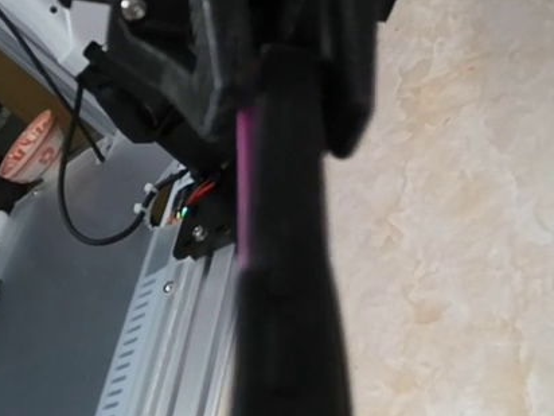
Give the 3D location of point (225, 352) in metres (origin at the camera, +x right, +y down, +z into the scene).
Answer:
(-0.032, 0.090, 0.421)

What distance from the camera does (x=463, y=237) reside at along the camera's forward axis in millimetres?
346

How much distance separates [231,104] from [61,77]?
71.7 centimetres

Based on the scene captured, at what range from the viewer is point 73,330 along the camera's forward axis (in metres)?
0.588

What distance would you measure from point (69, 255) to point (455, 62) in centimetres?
44.8

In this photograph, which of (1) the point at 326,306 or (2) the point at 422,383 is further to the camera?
(2) the point at 422,383

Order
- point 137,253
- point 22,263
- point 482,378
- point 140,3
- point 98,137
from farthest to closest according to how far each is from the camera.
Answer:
1. point 98,137
2. point 22,263
3. point 137,253
4. point 482,378
5. point 140,3

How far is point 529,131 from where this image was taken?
1.177 feet

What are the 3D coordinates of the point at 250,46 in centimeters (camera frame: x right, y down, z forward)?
(-0.5, -3.2, 13.5)

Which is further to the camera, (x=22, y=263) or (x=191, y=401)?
(x=22, y=263)

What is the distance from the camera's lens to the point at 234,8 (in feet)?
0.439

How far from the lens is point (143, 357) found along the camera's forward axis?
480 millimetres

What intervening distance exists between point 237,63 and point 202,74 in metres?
0.011

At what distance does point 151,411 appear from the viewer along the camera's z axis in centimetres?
43.5

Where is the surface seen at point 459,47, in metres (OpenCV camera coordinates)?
(0.123, -0.109, 0.453)

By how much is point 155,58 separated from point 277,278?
0.106 m

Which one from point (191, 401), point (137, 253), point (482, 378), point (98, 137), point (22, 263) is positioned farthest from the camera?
point (98, 137)

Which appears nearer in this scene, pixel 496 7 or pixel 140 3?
pixel 140 3

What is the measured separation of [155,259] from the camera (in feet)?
1.839

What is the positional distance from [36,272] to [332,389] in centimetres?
72.8

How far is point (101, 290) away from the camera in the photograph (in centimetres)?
59.6

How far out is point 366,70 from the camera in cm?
13.5

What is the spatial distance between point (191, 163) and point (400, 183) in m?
0.197
